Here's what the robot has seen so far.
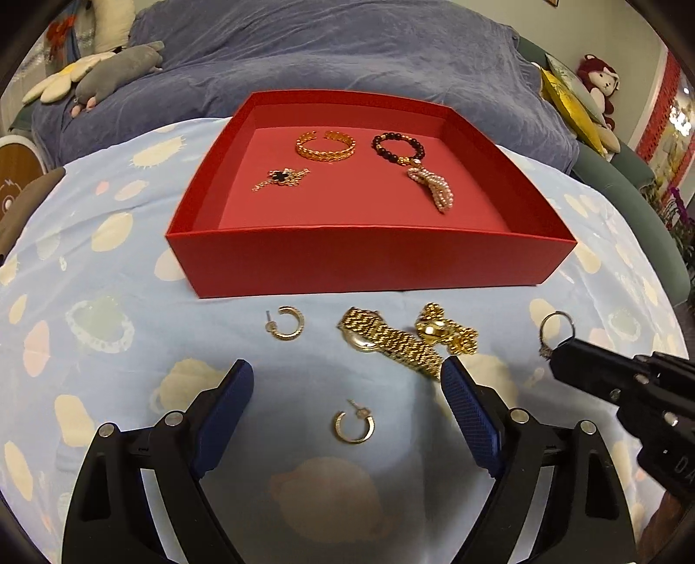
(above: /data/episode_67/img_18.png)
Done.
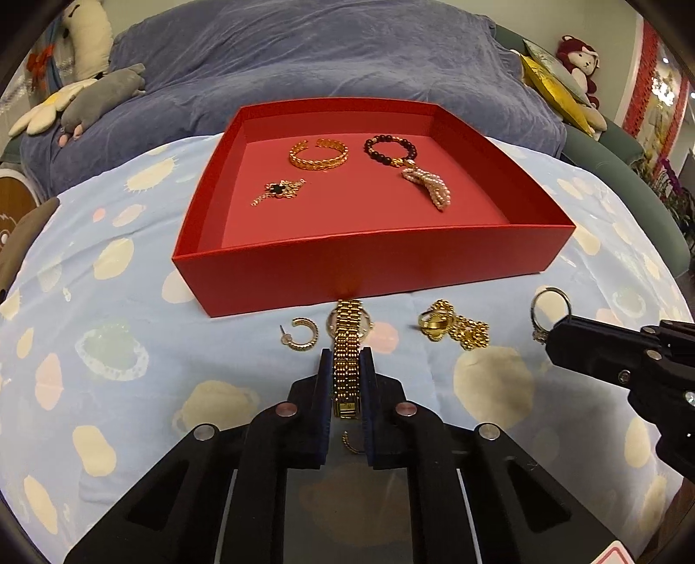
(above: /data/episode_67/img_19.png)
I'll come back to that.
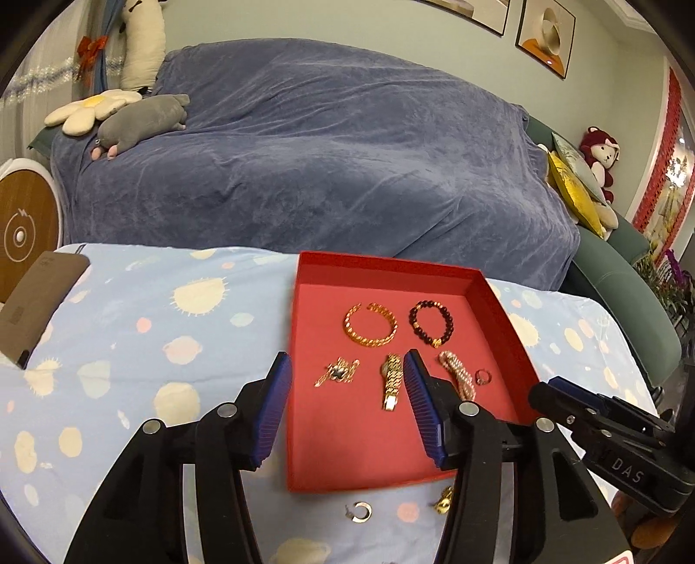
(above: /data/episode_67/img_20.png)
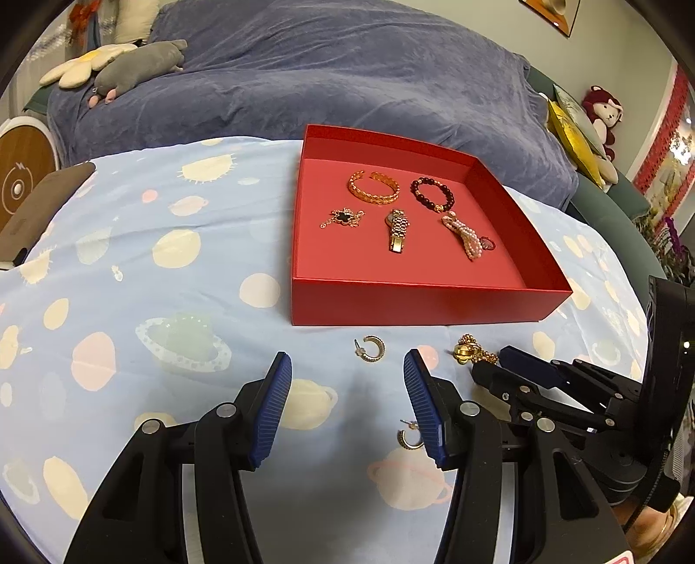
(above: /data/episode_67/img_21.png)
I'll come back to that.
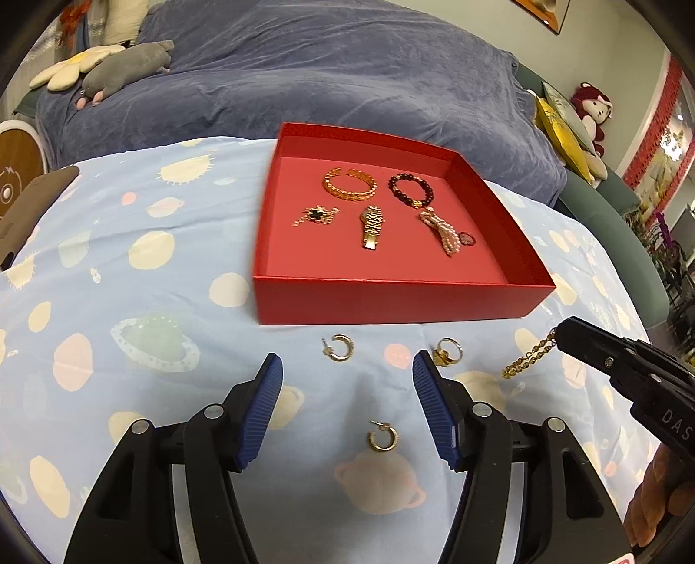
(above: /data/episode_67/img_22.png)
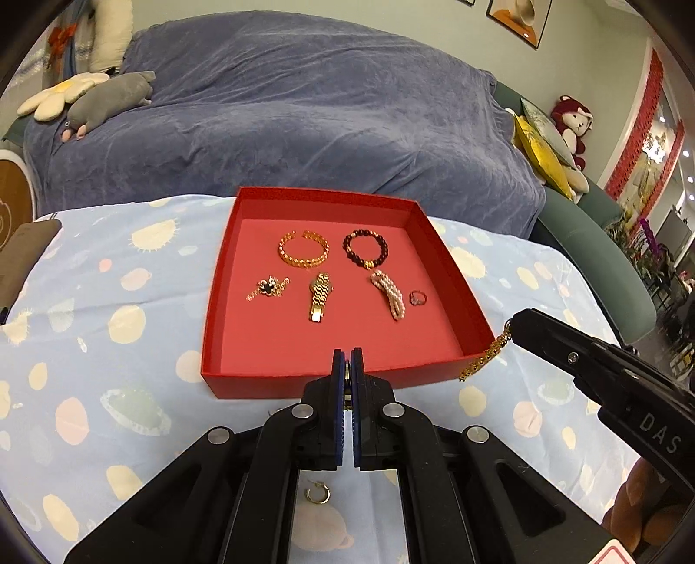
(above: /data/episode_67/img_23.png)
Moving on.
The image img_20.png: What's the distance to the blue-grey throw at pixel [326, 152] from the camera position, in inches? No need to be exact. The blue-grey throw at pixel [326, 152] lies at roughly 30 inches from the camera.
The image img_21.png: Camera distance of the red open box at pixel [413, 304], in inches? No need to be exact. Looking through the camera, the red open box at pixel [413, 304] is about 7 inches away.
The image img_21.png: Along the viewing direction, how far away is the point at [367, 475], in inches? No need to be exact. The picture puts the point at [367, 475] at a depth of 5 inches.
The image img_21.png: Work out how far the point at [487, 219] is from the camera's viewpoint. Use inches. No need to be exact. The point at [487, 219] has a depth from the camera of 12 inches.
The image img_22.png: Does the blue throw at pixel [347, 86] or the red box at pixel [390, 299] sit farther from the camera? Of the blue throw at pixel [347, 86] and the red box at pixel [390, 299], the more distant from the viewpoint is the blue throw.
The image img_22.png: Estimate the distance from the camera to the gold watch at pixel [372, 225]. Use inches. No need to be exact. The range from the camera to the gold watch at pixel [372, 225] is 9 inches.
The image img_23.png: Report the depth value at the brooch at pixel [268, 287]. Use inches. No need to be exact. The estimated depth of the brooch at pixel [268, 287] from the camera is 10 inches.
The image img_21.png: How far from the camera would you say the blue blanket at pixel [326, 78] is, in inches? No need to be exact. Measured from the camera, the blue blanket at pixel [326, 78] is 26 inches away.
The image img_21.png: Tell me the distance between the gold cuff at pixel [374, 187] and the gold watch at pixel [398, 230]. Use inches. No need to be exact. As the crow flies, the gold cuff at pixel [374, 187] to the gold watch at pixel [398, 230] is 3 inches.
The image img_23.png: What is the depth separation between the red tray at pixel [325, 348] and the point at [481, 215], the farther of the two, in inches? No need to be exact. The point at [481, 215] is more remote from the camera than the red tray at pixel [325, 348] by 27 inches.
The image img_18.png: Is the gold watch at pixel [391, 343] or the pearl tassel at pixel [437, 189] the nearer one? Looking at the gold watch at pixel [391, 343] and the pearl tassel at pixel [437, 189], the camera sits closer to the gold watch.
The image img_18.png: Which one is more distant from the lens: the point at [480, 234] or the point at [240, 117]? Of the pair the point at [480, 234] and the point at [240, 117], the one farther out is the point at [240, 117].
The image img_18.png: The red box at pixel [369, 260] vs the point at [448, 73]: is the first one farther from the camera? no
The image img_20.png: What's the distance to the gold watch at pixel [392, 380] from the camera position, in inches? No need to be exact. Seen from the camera, the gold watch at pixel [392, 380] lies at a depth of 10 inches.
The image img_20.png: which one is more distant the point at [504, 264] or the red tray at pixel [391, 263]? Comparing the red tray at pixel [391, 263] and the point at [504, 264], the more distant object is the point at [504, 264].
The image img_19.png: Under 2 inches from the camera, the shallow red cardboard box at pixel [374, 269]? no
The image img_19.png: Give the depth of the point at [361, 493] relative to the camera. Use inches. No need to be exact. Seen from the camera, the point at [361, 493] lies at a depth of 4 inches.
